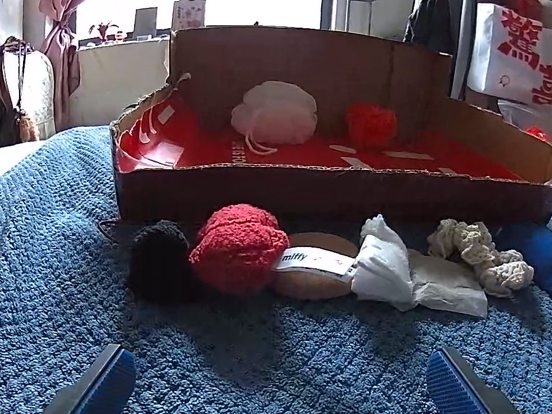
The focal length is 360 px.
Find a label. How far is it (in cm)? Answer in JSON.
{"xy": [317, 266], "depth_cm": 13.7}
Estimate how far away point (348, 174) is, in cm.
20.7
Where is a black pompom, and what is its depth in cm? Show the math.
Location: (162, 261)
Endpoints: (152, 225), (165, 304)
Apparent span = sqrt((165 - 152)^2 + (304 - 225)^2) = 80 px
Actual span ≈ 3.7 cm
Distance = focal length * actual span / apparent span = 360 * 3.7 / 80 = 16.6 cm
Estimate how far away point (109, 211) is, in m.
0.228
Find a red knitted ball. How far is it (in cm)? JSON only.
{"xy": [372, 125], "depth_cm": 38.5}
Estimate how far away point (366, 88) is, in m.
0.425
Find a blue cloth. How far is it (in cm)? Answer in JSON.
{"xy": [541, 255], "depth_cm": 18.8}
